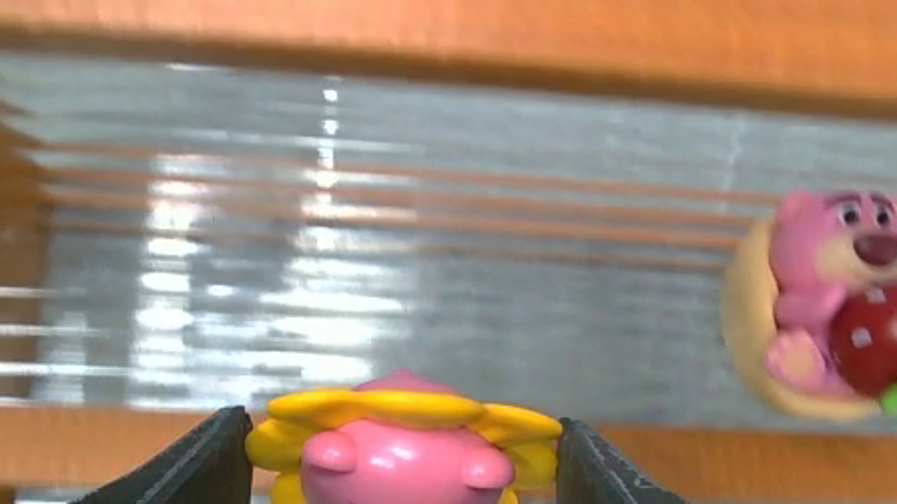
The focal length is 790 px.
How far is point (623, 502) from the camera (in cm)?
9.9
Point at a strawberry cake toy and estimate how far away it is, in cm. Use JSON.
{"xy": [837, 336], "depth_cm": 18.8}
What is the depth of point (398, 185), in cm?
35.4
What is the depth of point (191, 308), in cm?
35.5
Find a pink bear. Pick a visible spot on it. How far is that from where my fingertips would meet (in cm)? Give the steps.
Where the fingertips would meet: at (409, 434), depth: about 14.9 cm
Pink bear: at (396, 494), depth: about 13.1 cm
Forward = object depth - fingertip depth = 13.1 - 14.9 = -1.8 cm
Right of the fingertips: about -0.1 cm
Down from the fingertips: about 0.8 cm
Distance = sqrt(forward^2 + right^2 + down^2) = sqrt((-1.8)^2 + (-0.1)^2 + 0.8^2) = 2.0 cm
